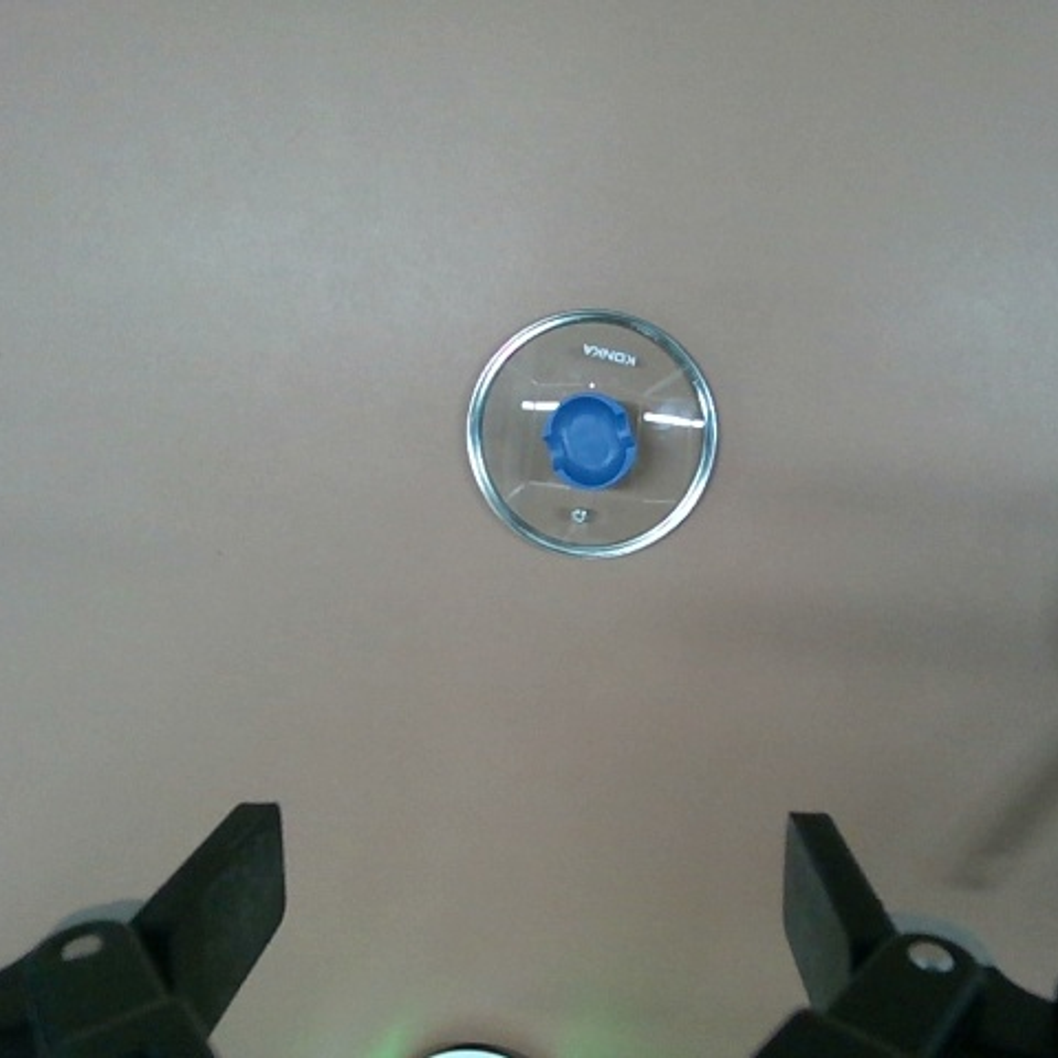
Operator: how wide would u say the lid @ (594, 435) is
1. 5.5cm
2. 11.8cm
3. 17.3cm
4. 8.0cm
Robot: 3. 17.3cm
